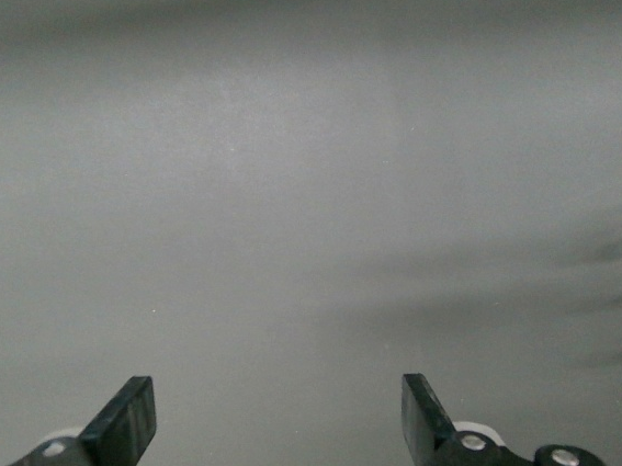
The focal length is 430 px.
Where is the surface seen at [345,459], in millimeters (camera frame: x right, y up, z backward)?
(49, -331, -609)

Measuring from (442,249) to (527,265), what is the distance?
4.45 inches

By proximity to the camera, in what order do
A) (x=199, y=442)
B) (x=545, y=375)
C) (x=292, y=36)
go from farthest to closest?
1. (x=199, y=442)
2. (x=545, y=375)
3. (x=292, y=36)

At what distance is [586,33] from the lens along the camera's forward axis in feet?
1.69

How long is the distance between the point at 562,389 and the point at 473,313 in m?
0.17

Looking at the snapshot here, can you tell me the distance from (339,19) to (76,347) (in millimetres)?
576

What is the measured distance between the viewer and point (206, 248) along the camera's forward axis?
0.58 metres

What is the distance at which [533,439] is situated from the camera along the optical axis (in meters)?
0.59

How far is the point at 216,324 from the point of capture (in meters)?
0.59

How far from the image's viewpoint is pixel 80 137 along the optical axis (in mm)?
563

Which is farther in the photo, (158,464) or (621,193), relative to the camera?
(158,464)

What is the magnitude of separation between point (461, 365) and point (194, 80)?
52.0 centimetres

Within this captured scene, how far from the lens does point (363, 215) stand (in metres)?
0.56

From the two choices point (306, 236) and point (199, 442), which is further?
point (199, 442)

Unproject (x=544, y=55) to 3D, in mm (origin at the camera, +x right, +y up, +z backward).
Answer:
(284, 216, -521)

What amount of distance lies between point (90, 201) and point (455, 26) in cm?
52.3

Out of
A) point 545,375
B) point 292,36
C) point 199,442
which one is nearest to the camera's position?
point 292,36

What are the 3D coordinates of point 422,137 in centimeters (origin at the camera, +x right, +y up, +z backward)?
(14.1, 12.1, -54.2)

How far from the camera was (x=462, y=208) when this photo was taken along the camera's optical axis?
552 mm

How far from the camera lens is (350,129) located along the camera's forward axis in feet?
1.79

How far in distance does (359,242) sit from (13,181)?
48.0cm

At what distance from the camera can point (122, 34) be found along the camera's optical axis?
54.2 centimetres

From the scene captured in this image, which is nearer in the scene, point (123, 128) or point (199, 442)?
point (123, 128)
